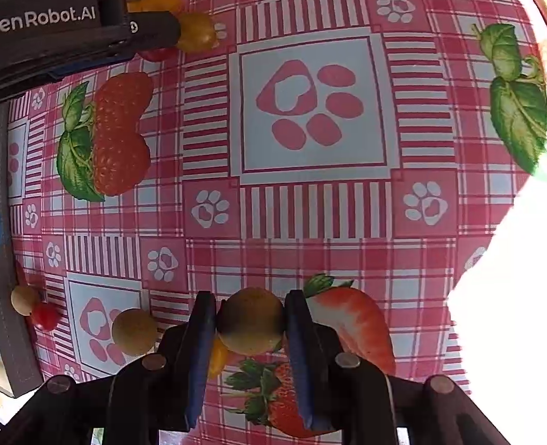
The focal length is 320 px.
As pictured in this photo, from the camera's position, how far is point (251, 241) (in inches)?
5.78

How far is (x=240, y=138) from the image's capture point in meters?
0.146

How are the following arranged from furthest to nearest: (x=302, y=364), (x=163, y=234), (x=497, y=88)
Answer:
(x=163, y=234) → (x=497, y=88) → (x=302, y=364)

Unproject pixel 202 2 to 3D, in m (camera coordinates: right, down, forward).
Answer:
(-0.038, -0.127, 0.150)

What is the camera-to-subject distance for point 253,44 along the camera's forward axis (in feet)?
0.470

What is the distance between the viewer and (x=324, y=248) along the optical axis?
0.138 meters

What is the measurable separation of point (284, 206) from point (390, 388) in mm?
91

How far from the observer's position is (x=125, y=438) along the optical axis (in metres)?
0.046

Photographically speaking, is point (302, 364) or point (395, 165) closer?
point (302, 364)

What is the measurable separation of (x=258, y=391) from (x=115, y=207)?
129mm

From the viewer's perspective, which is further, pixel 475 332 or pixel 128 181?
pixel 128 181

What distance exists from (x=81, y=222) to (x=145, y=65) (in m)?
0.105

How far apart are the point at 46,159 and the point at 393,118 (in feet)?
0.735

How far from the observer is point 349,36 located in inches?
5.13

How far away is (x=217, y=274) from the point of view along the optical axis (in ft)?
0.497

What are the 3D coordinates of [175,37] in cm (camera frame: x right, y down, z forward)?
(-4.6, -8.9, 13.0)

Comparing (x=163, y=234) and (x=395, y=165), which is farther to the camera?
(x=163, y=234)

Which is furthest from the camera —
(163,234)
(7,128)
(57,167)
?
(7,128)

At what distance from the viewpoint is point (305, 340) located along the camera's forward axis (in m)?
0.086

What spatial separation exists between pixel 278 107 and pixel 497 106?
0.105 metres

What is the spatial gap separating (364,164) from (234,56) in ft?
0.277

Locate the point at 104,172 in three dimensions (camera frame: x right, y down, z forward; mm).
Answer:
(-100, -30, 169)

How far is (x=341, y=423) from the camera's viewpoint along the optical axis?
0.206 ft
